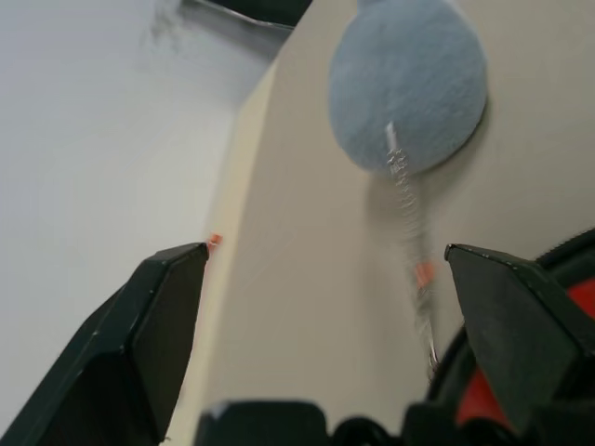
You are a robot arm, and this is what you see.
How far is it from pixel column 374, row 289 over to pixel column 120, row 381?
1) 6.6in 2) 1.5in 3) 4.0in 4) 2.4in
1
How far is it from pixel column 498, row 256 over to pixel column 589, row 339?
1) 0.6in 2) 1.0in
2
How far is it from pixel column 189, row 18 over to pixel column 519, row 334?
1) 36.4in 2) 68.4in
1
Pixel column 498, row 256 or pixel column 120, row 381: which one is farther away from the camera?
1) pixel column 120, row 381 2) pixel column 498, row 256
2
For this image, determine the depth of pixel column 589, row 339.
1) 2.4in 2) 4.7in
1
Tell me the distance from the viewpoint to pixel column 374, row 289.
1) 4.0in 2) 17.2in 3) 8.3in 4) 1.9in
3
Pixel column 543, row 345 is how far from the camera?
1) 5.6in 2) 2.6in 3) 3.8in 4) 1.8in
2
